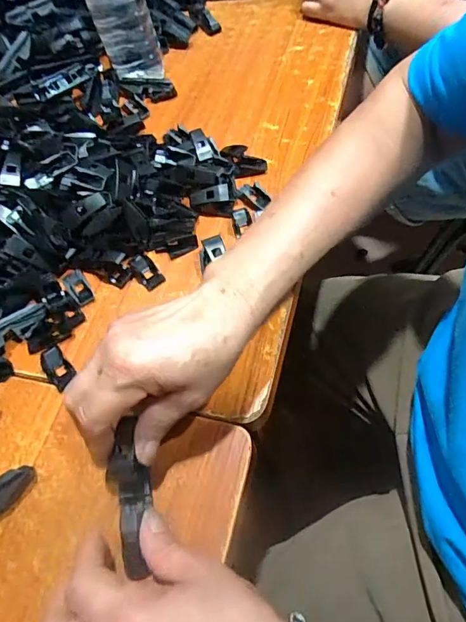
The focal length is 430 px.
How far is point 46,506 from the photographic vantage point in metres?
0.329

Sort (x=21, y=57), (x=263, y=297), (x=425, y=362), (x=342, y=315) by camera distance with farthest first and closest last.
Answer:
(x=21, y=57), (x=342, y=315), (x=425, y=362), (x=263, y=297)

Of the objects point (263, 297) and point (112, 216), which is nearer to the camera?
point (263, 297)

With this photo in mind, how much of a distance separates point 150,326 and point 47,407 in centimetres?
14.9

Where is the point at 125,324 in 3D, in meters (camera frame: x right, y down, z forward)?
(-0.066, 0.008, 0.278)

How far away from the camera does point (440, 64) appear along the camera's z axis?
27.2 cm

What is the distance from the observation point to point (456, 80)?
0.864ft

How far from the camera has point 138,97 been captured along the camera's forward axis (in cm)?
54.5

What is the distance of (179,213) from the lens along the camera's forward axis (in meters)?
0.423

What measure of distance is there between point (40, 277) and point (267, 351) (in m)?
0.222

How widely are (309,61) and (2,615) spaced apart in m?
0.622

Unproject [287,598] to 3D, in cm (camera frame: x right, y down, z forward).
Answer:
(5.2, 26.1, 40.0)

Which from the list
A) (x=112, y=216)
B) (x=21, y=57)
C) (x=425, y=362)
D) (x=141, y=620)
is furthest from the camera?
(x=21, y=57)

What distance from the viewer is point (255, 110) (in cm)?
51.7

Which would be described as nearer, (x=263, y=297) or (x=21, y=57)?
(x=263, y=297)

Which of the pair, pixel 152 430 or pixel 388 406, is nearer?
pixel 152 430

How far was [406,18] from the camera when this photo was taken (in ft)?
1.673

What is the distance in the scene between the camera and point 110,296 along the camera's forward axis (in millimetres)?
407

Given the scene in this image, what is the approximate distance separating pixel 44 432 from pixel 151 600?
6.67 inches

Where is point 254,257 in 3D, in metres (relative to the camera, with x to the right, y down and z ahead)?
(0.016, -0.037, 0.290)

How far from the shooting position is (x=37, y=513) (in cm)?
32.8

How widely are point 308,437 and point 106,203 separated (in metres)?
0.351

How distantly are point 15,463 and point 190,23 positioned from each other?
0.593 metres
